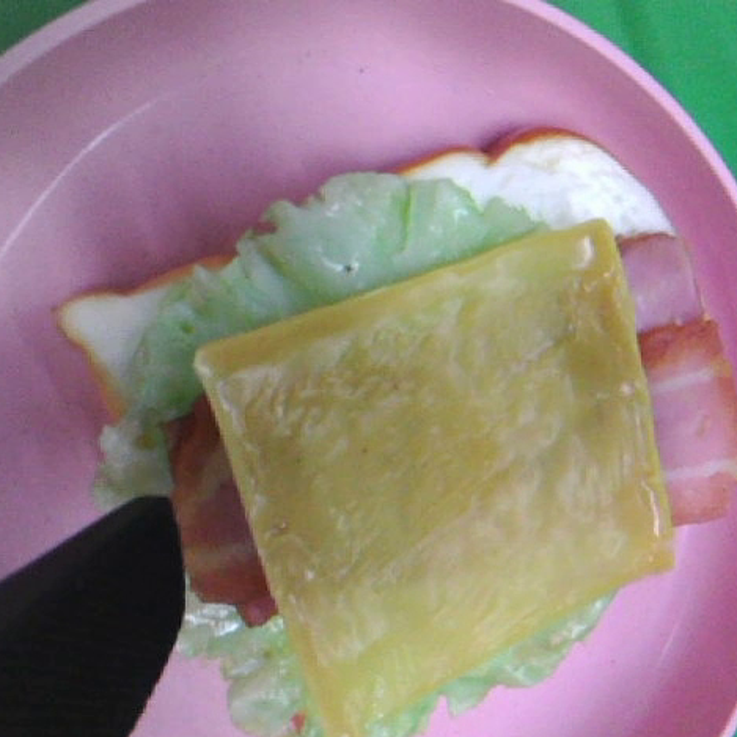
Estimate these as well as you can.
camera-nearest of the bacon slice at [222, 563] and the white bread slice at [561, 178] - the bacon slice
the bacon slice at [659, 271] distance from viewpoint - 183 millimetres
